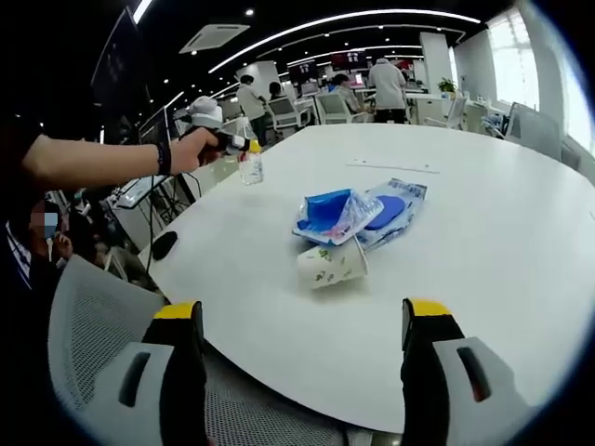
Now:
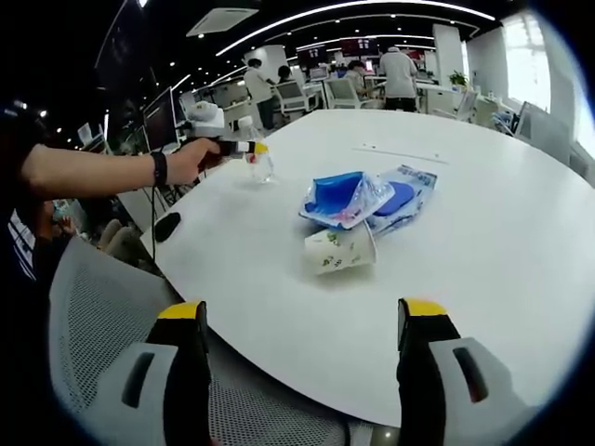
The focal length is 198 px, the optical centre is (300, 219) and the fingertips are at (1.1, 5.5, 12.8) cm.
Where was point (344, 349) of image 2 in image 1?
[341, 359]
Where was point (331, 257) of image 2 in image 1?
[323, 272]
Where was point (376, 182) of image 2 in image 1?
[364, 198]
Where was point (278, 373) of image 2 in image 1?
[276, 385]
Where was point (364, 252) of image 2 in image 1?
[356, 266]
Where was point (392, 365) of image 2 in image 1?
[396, 367]
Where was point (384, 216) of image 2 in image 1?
[375, 230]
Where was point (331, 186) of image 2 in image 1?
[322, 203]
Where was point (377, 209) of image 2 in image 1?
[367, 224]
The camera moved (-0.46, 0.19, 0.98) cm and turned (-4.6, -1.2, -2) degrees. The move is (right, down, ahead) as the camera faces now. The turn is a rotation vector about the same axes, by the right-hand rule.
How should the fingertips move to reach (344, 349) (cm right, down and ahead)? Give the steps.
Match in image 1: (341, 359)
Lens distortion: too large to triangulate
Estimated depth ≈ 17.9 cm
Right of the camera ≈ 4.8 cm
Down from the camera ≈ 14.4 cm
Offset = (right, down, depth) - fingertips = (4.8, 14.4, 17.9) - (1.1, 5.5, 12.8) = (3.7, 8.9, 5.1) cm
Would closing now pinch that exact spot? no
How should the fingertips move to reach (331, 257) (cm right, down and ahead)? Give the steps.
Match in image 1: (323, 272)
Lens distortion: small
Without the rotation = (323, 272) rotated by (4.6, 1.2, 2) degrees = (325, 256)
Parallax in x = 325 - 331 = -6 px, too small to triangulate
Estimated depth ≈ 23.1 cm
Right of the camera ≈ 3.7 cm
Down from the camera ≈ 4.6 cm
Offset = (right, down, depth) - fingertips = (3.7, 4.6, 23.1) - (1.1, 5.5, 12.8) = (2.6, -0.9, 10.3) cm
Would closing now pinch that exact spot? no
